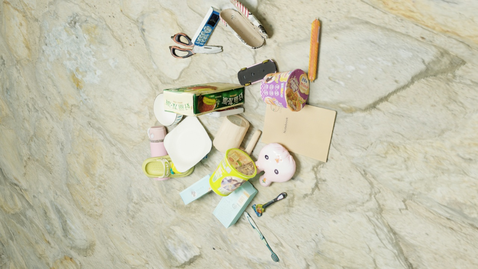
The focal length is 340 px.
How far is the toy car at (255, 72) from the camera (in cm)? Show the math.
Edges: (238, 79), (277, 65)
True size parallel to the image plane ≈ 12.0 cm
Apparent size = sqrt((277 - 238)^2 + (79 - 65)^2) = 41 px
Distance from the camera = focal length * true size / apparent size = 340 * 12.0 / 41 = 99.5 cm
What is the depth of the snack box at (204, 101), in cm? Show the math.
Edges: (163, 105), (244, 92)
True size parallel to the image plane ≈ 23.6 cm
Apparent size = sqrt((244 - 163)^2 + (105 - 92)^2) = 82 px
Distance from the camera = focal length * true size / apparent size = 340 * 23.6 / 82 = 97.9 cm
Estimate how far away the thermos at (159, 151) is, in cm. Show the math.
Edges: (156, 125), (159, 180)
True size parallel to the image plane ≈ 20.5 cm
Apparent size = sqrt((159 - 156)^2 + (180 - 125)^2) = 55 px
Distance from the camera = focal length * true size / apparent size = 340 * 20.5 / 55 = 126.7 cm
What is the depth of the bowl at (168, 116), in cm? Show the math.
Edges: (155, 97), (178, 122)
True size parallel to the image plane ≈ 11.8 cm
Apparent size = sqrt((178 - 155)^2 + (122 - 97)^2) = 34 px
Distance from the camera = focal length * true size / apparent size = 340 * 11.8 / 34 = 118.0 cm
